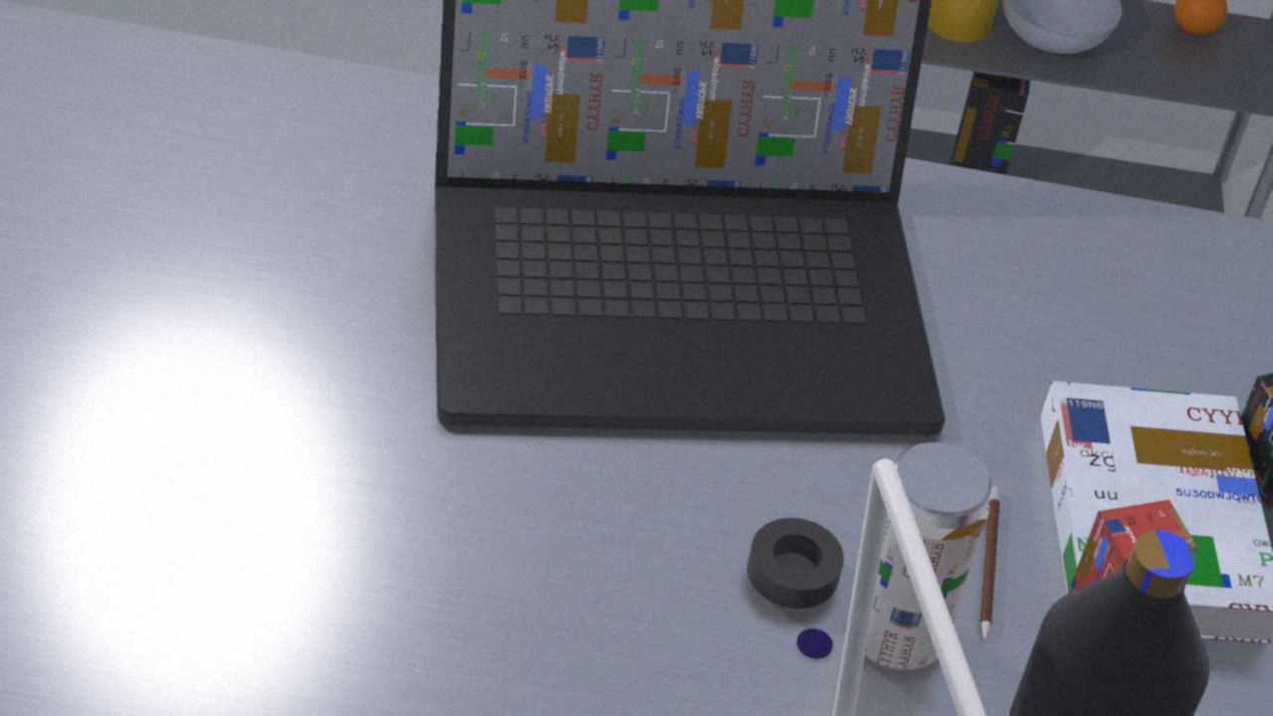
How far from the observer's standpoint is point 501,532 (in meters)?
1.505

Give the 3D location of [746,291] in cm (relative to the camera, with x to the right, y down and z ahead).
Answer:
(7.9, -4.8, 167.2)

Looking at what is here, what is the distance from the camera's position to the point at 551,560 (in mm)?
1493

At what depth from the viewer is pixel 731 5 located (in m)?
1.663

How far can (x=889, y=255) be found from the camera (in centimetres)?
171.8

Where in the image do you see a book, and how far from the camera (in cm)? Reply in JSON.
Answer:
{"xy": [1180, 465], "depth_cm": 156.6}

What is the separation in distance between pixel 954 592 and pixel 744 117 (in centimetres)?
45.4

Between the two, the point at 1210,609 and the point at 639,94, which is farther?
the point at 639,94

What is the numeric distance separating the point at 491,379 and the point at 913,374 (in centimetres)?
29.7

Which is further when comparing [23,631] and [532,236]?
[532,236]

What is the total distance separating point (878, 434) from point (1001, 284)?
19.5cm

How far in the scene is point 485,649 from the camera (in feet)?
4.714

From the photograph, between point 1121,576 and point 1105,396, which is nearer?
point 1121,576

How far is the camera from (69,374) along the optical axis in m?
1.563

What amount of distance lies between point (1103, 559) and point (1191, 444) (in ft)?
0.993

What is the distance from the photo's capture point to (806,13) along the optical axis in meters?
1.671

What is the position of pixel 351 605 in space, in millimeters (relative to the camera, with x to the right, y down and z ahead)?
(-178, 154, 1450)

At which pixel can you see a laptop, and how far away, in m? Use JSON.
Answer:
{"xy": [678, 217], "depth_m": 1.722}

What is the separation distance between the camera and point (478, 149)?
5.595 feet
